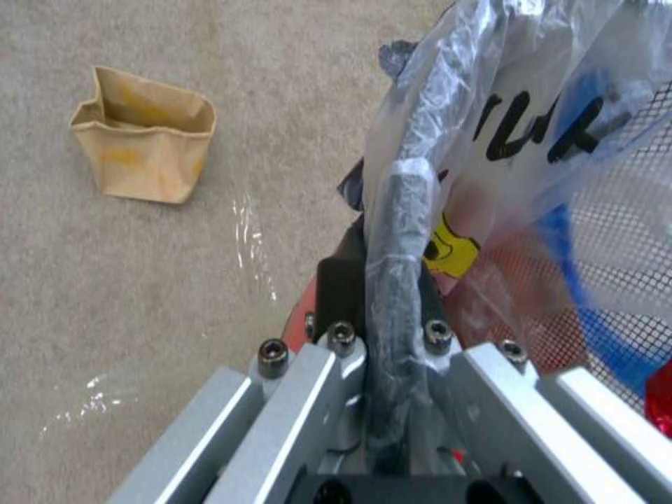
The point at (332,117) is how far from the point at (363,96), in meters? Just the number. 0.098
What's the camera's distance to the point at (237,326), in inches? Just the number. 18.4
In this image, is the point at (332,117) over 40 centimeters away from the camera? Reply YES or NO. YES
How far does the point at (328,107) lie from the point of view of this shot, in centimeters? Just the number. 67.0
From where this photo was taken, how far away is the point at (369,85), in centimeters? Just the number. 73.8
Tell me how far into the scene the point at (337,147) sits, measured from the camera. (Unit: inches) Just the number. 25.4
